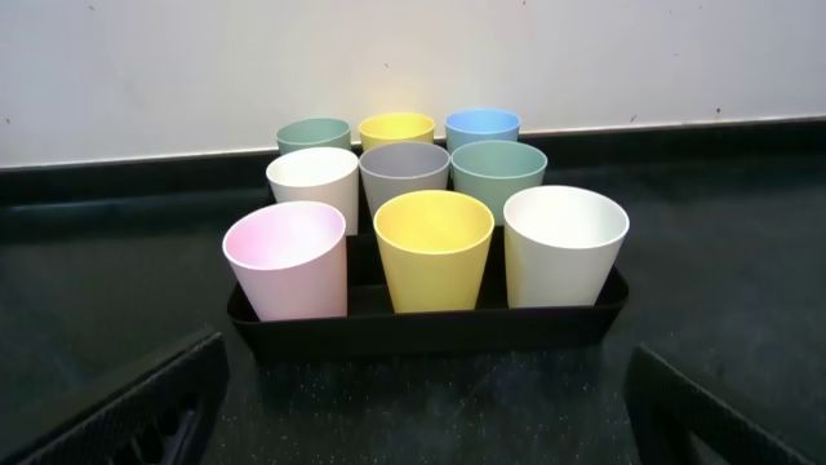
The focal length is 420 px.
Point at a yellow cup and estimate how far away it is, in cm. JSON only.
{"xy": [434, 224], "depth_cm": 30.0}
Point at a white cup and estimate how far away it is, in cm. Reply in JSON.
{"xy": [565, 224], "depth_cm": 29.3}
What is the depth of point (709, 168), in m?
0.50
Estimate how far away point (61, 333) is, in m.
0.33
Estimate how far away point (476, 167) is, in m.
0.37
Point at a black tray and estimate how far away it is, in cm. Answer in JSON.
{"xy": [377, 331], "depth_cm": 26.7}
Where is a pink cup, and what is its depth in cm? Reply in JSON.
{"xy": [285, 249], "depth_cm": 29.6}
